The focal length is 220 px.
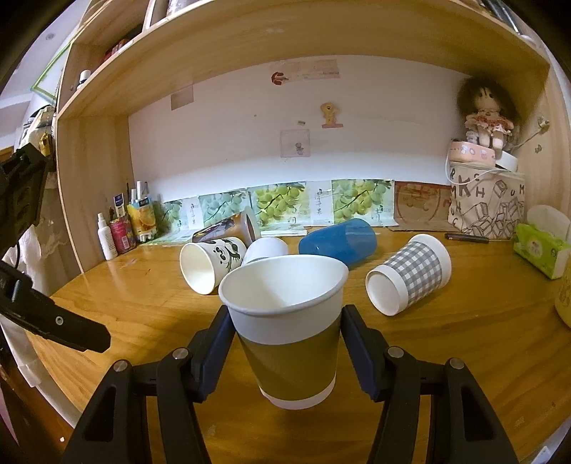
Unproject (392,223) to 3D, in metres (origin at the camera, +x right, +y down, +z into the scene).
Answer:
(0.246, -0.070, 0.483)

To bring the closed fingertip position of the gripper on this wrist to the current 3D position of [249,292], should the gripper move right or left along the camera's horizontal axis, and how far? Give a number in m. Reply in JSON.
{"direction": "left", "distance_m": 0.025}

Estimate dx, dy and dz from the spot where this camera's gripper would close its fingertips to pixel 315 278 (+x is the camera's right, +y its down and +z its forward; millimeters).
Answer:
(14, -21, 1)

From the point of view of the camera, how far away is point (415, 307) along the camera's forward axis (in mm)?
215

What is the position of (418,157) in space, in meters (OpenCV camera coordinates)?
(0.318, -0.232, 0.438)

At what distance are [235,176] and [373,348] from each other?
0.55 m

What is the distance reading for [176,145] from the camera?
53.0 cm

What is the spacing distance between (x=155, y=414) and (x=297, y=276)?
164mm

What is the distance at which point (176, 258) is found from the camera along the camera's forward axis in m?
0.43

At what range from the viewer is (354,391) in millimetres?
138

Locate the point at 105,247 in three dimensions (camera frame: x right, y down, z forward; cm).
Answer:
(-51.8, -1.5, 46.4)

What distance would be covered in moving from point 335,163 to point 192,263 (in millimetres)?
390

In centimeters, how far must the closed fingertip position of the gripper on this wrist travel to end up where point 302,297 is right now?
1.2

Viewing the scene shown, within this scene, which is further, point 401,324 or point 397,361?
point 401,324

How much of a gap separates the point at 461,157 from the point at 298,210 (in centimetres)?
42.8

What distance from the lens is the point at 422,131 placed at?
1.337ft

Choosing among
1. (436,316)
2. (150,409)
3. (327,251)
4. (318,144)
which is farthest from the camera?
(318,144)

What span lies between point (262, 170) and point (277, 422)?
1.716ft

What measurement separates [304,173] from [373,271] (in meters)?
0.37

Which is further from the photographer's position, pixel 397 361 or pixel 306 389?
pixel 306 389

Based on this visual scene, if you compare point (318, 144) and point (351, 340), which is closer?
point (351, 340)

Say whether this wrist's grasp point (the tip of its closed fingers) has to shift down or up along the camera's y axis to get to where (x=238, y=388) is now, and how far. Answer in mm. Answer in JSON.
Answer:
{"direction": "down", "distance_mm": 73}

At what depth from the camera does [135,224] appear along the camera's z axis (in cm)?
54.0

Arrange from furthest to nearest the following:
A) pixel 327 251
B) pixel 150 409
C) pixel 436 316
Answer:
pixel 327 251, pixel 436 316, pixel 150 409

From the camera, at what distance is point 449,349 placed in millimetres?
150

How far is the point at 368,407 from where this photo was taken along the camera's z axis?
0.400 feet

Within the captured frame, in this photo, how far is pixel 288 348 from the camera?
9.0 centimetres
